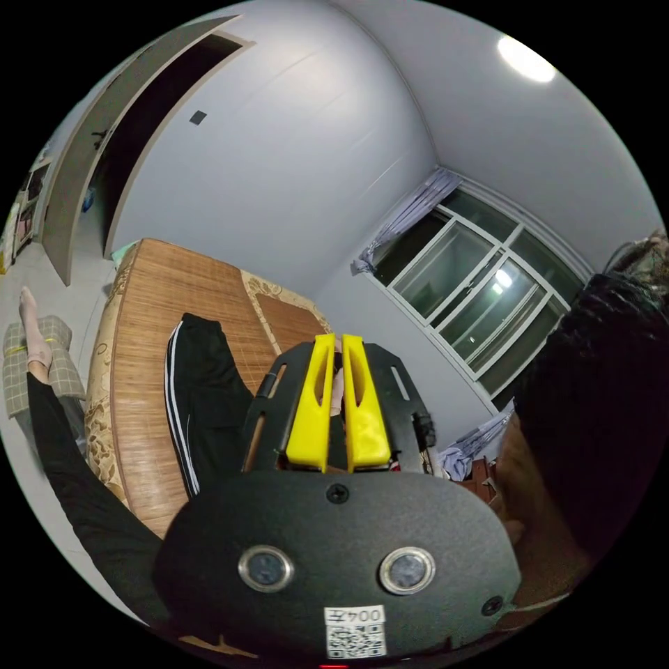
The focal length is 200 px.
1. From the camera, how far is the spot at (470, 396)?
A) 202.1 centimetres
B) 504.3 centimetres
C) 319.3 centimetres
A
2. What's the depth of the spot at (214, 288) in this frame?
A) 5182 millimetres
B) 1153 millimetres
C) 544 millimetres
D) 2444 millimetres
B
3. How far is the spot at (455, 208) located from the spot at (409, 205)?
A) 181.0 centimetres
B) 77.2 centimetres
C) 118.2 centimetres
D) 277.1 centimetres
B
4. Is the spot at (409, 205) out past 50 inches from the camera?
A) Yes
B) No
A
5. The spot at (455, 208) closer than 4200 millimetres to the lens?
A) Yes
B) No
A
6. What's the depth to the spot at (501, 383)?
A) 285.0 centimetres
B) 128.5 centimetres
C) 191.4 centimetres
C
